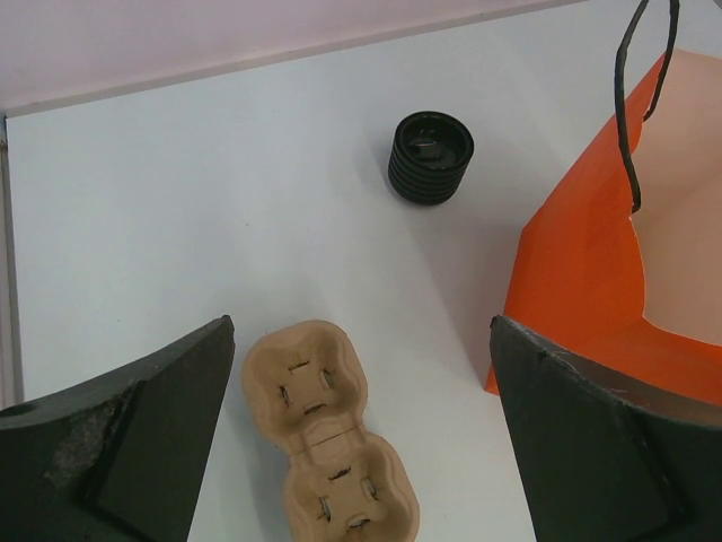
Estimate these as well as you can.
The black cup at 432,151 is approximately 8.4 centimetres in width.
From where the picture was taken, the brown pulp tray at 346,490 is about 39.9 centimetres away.
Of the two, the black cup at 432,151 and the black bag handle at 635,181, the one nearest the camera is the black bag handle.
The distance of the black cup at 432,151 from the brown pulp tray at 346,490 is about 36.9 centimetres.
